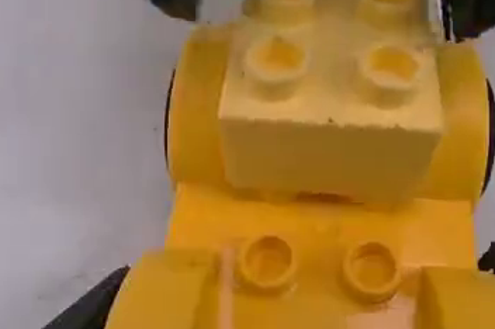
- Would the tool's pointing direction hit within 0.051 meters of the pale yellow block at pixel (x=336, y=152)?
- Yep.
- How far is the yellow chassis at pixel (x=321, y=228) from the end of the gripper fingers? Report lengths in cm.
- 1.3 centimeters.
